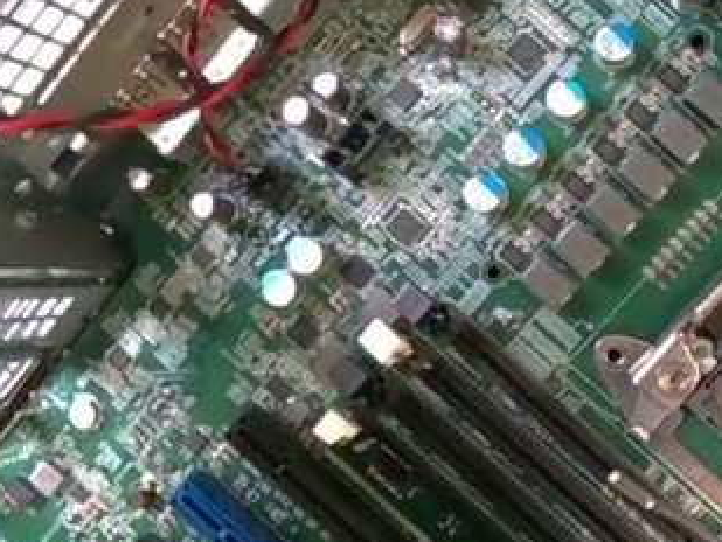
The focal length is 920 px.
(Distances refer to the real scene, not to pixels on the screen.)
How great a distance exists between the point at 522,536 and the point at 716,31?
119mm

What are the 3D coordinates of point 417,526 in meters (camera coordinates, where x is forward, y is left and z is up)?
(0.201, -0.012, -0.057)

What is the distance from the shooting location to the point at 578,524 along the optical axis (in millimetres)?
199

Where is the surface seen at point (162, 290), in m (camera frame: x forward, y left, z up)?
(0.224, 0.045, -0.005)

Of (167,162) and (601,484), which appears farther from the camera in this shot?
(167,162)

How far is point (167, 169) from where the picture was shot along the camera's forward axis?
0.731ft

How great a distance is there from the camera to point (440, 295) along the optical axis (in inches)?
8.21

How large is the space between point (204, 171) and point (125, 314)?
39 millimetres

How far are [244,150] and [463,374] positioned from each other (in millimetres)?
71

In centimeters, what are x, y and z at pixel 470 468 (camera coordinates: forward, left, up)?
(20.1, -2.4, -4.4)

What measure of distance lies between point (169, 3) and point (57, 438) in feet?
0.343

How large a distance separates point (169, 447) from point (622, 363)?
0.108 meters

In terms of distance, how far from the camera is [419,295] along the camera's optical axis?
0.190 m

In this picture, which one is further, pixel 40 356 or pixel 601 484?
pixel 40 356

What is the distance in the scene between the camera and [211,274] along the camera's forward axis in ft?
0.726

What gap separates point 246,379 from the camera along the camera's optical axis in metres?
0.219

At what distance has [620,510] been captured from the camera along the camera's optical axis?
0.198 m

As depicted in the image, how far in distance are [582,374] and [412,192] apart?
5.6 cm

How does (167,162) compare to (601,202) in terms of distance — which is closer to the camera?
(601,202)

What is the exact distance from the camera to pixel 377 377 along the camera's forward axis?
0.198 m

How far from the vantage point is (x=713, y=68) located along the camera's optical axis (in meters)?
0.194
